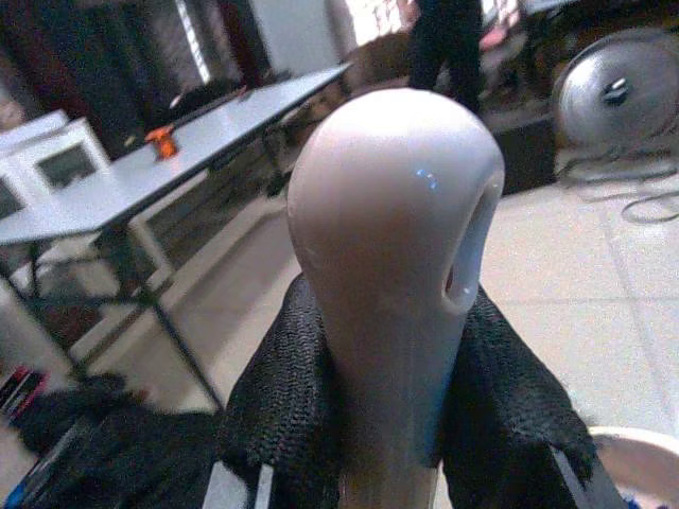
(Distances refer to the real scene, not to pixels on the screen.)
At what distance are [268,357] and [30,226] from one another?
1.230m

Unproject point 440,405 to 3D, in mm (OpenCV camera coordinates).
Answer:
(15, 23, 68)

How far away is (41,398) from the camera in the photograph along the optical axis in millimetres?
1027

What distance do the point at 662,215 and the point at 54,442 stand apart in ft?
5.865

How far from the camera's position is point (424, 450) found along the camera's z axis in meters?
0.073

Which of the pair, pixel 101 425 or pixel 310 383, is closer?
pixel 310 383

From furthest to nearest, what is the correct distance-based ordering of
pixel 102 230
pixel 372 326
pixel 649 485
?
pixel 102 230 → pixel 649 485 → pixel 372 326

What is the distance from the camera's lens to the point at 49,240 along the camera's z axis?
2.968ft

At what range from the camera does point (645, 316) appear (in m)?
1.042

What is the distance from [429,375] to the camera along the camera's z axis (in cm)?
6.2

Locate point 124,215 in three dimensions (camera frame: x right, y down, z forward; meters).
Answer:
(-0.452, -0.084, 0.887)

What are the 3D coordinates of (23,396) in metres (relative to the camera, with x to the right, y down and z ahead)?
(-0.760, 0.331, 1.023)

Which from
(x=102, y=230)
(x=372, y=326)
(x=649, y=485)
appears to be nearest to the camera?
(x=372, y=326)

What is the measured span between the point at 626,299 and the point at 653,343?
0.508 ft

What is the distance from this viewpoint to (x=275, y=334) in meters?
0.070

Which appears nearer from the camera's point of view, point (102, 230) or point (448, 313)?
point (448, 313)

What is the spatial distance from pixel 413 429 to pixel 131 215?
962 mm

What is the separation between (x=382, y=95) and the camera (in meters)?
0.065

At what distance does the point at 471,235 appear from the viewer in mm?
61

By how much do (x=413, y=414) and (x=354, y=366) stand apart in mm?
13

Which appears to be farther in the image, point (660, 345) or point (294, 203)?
point (660, 345)

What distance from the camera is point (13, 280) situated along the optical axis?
4.059 feet
